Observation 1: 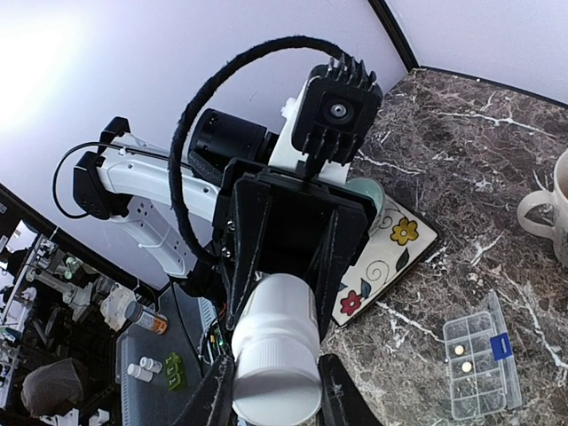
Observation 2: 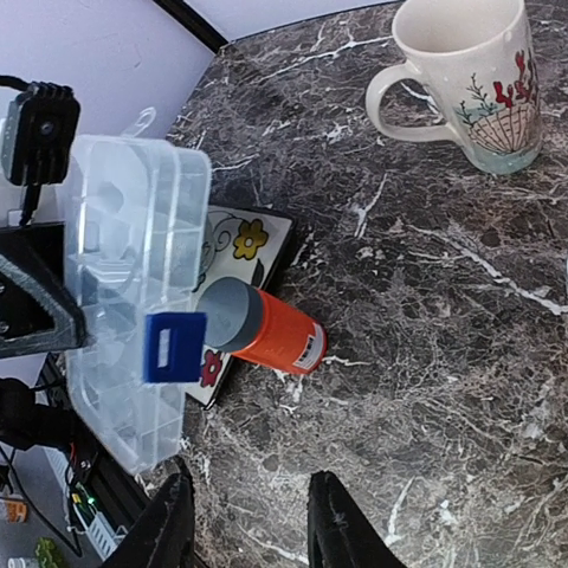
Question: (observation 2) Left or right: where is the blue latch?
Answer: Left

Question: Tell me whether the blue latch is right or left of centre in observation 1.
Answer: Right

